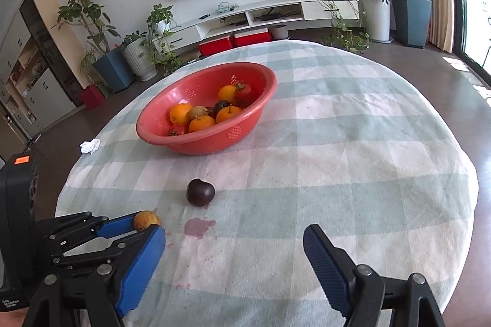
In this photo, the way the white tissue must go, left or right, to reach the red colander bowl at [198, 89] is right.
The answer for where the yellow-brown round fruit at [144, 218] is vertically in the image relative to the white tissue is down.
Since the white tissue won't move, the dark purple fruit at [200, 193] must go to the left in the image to meet it.
Distance to the camera of the dark purple fruit at [200, 193], compared with the white tissue: closer.
To sit at the horizontal centre of the frame, the yellow-brown round fruit at [144, 218] should move right.
Looking at the image, the dark purple fruit at [200, 193] is positioned relative to the red colander bowl at [198, 89] in this vertical direction: down.
Against the yellow-brown round fruit at [144, 218], in depth from the camera, the red colander bowl at [198, 89] is farther.
